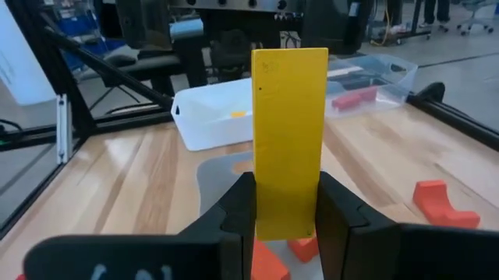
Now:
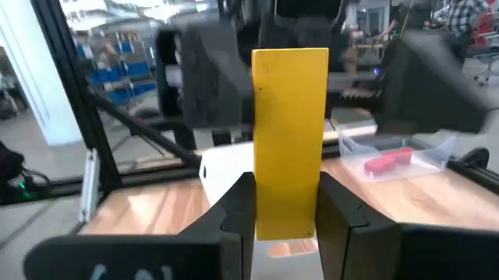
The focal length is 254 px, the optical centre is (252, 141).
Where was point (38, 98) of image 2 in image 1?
out of view
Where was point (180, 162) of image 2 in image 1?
[156, 106]
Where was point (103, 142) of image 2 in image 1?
[72, 87]
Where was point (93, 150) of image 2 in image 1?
[63, 95]
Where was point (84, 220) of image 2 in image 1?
[61, 162]
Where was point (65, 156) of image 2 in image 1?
[40, 116]
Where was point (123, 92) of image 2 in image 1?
[95, 46]
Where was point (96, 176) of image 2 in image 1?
[69, 121]
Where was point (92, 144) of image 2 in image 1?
[60, 88]
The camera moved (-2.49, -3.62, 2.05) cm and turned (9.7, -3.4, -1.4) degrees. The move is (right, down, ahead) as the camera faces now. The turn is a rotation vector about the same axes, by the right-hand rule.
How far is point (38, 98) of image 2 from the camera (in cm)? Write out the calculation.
Same point in image 1: out of view, so can't triangulate
Depth ≈ 338.3 cm
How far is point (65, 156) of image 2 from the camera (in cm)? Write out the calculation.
Same point in image 1: (40, 116)
Lens distortion: small
Corrected for the turn = (40, 116) rotated by (-9.7, 3.4, 1.4) degrees = (65, 155)
Parallax in y = 155 - 156 = -1 px, too small to triangulate
Depth ≈ 313.3 cm
